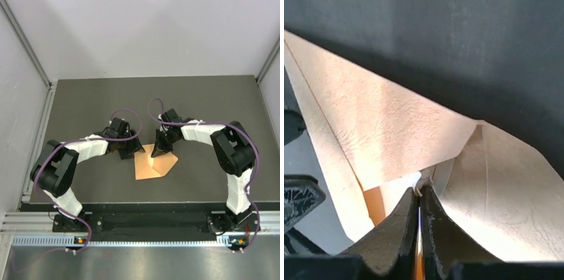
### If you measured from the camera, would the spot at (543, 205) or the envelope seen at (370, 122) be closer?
spot at (543, 205)

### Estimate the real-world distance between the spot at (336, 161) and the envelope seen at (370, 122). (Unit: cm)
4.7

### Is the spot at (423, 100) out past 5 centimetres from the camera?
yes

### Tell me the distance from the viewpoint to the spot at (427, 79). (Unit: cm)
11.1

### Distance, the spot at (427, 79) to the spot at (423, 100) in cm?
0.7

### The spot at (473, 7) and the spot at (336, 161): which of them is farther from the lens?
spot at (336, 161)

